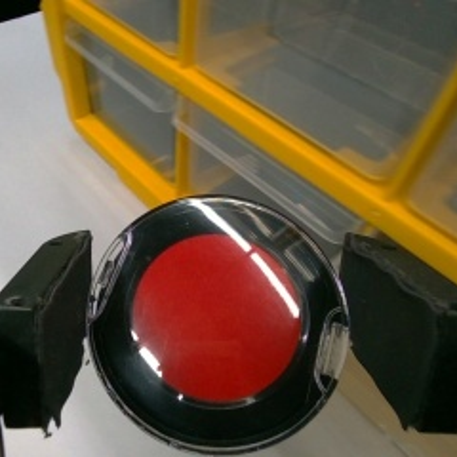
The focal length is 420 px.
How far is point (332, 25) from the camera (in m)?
0.148
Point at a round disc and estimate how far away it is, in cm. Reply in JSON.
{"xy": [216, 318], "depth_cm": 8.4}
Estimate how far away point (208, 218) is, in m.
0.091
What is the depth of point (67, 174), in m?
0.340
